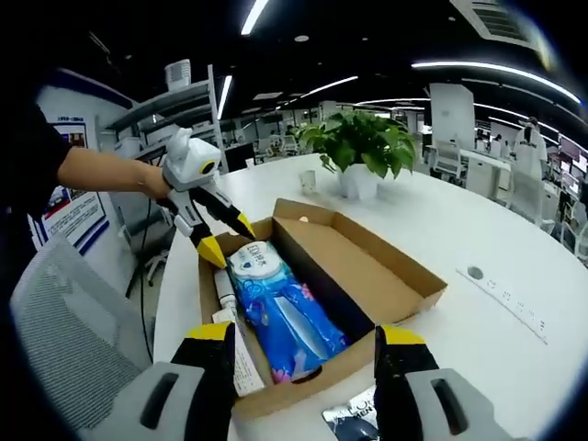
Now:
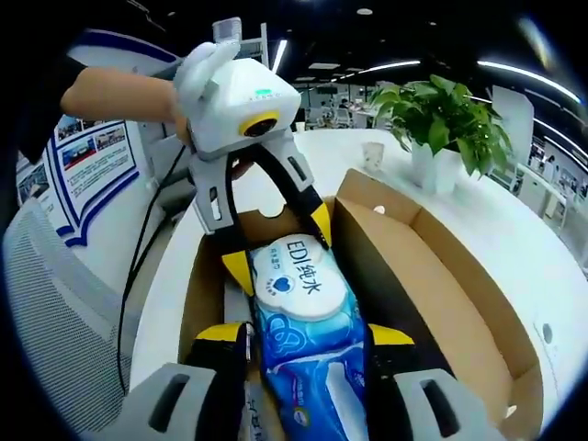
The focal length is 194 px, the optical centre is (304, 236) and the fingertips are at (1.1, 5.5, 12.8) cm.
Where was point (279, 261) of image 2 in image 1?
[244, 256]
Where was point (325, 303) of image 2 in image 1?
[270, 268]
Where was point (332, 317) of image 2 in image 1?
[275, 274]
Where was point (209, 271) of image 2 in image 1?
[206, 268]
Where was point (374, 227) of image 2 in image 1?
[298, 231]
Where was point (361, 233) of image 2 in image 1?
[289, 236]
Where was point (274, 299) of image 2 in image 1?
[244, 272]
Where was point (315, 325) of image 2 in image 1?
[267, 280]
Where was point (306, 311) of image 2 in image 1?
[261, 273]
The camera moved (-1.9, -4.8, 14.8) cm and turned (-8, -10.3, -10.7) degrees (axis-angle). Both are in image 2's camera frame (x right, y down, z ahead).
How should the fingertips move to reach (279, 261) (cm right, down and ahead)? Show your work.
In image 1: (244, 256)
Lens distortion: small
With the camera's turn undone = (244, 256) rotated by (8, 10.3, 10.7) degrees = (280, 221)
Parallax in y = 221 - 261 = -40 px
Pixels from centre = 221 - 236 = -15 px
Depth = (focal length * move down - pixels from centre * move ahead) / parallax = (194 * (-4.8) - (-15) * 14.8) / (-40) = (-931.2 - (-222)) / (-40) = -709.2 / (-40) = 17.7 cm
Right of the camera = (x - centre x) * depth / focal length = (279 - 304) * 17.7 / 194 = -2.3 cm
Down from the camera = (y - centre y) * depth / focal length = (261 - 236) * 17.7 / 194 = 2.3 cm
From the fingertips = (right, down, depth) - fingertips = (-2.3, 2.3, 17.7) - (1.1, 5.5, 12.8) = (-3.4, -3.2, 4.9) cm
If I closed now, would that point be between the fingertips? no
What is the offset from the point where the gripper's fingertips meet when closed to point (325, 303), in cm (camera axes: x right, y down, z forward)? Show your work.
In image 1: (270, 268)
Lens distortion: small
With the camera's turn undone = (270, 268) rotated by (8, 10.3, 10.7) degrees = (303, 237)
Parallax in y = 237 - 303 = -66 px
Pixels from centre = 237 - 236 = 1 px
Depth = (focal length * move down - pixels from centre * move ahead) / parallax = (194 * (-4.8) - 1 * 14.8) / (-66) = (-931.2 - 14.8) / (-66) = -946 / (-66) = 14.3 cm
Right of the camera ≈ 1.6 cm
Down from the camera ≈ 5.2 cm
From the fingertips = (right, down, depth) - fingertips = (1.6, 5.2, 14.3) - (1.1, 5.5, 12.8) = (0.5, -0.3, 1.5) cm
If I closed now, would that point be between the fingertips? no
